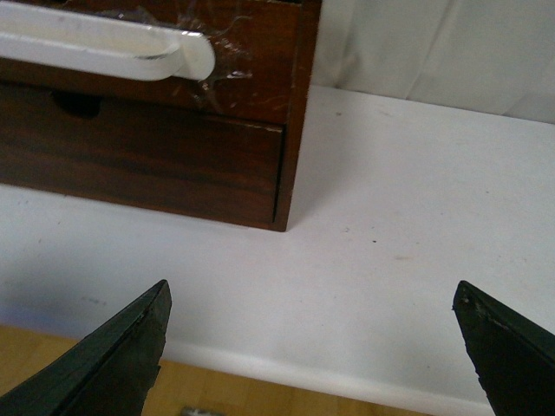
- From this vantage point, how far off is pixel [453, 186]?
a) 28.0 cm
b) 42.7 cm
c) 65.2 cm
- b) 42.7 cm
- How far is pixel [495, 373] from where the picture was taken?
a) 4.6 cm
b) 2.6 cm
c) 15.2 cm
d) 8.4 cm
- d) 8.4 cm
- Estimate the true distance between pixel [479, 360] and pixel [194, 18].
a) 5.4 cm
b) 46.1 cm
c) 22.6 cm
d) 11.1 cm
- c) 22.6 cm
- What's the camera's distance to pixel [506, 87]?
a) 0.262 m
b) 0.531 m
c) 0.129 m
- b) 0.531 m
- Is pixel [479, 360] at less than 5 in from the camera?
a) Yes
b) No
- a) Yes
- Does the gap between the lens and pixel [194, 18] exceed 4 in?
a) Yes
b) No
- a) Yes
